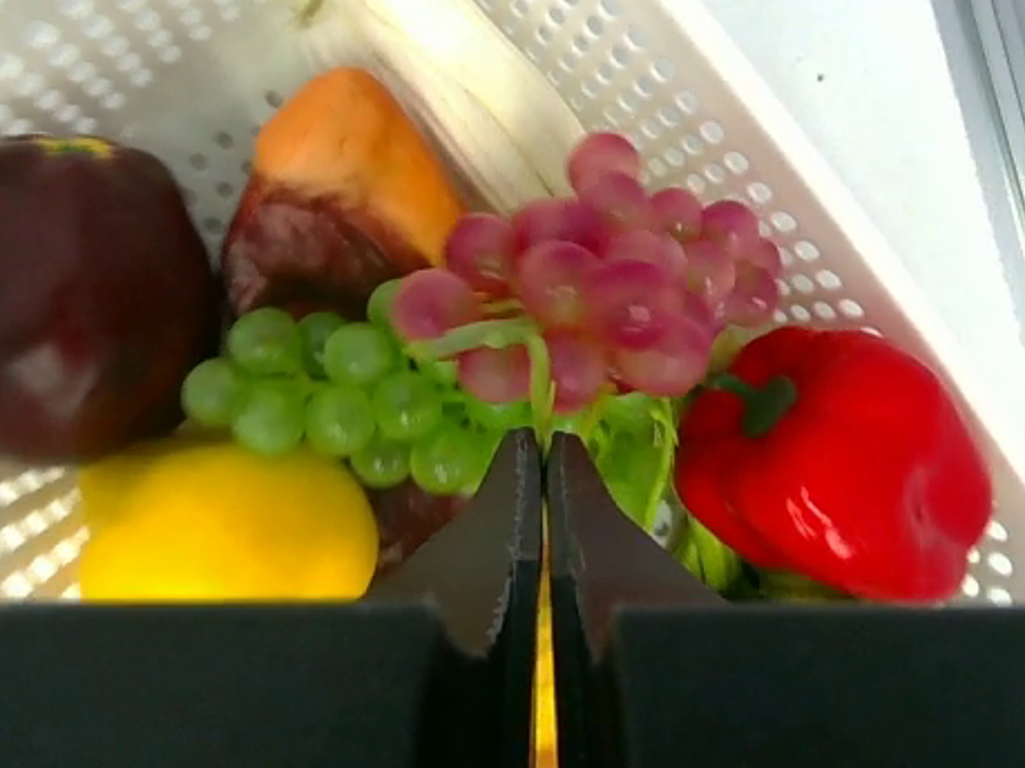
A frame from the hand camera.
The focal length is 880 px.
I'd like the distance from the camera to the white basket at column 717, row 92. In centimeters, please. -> 24.2cm.
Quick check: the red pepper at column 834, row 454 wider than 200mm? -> No.
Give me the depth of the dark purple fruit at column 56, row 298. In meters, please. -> Depth: 0.208m.
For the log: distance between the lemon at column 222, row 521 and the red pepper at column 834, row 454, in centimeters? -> Estimated: 15.6cm.
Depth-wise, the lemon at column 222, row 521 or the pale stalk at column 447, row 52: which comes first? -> The lemon.
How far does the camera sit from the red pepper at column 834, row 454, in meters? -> About 0.229m.
